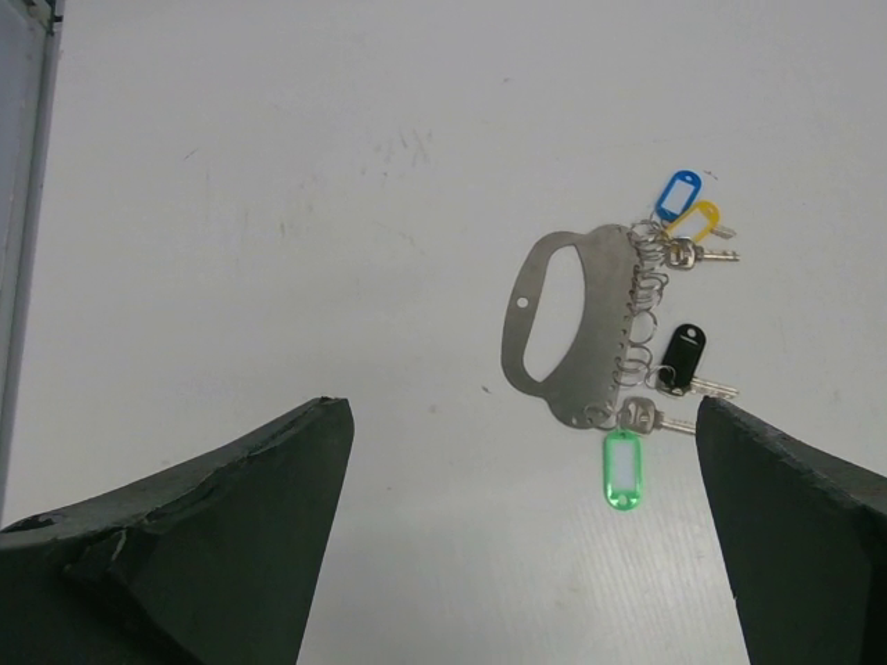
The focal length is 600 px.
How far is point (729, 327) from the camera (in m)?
0.405
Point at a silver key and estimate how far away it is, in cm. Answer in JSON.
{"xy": [688, 252], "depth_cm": 42.6}
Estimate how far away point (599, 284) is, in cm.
41.8
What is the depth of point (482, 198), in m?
0.446
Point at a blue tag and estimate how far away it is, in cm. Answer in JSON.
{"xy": [679, 194], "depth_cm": 44.4}
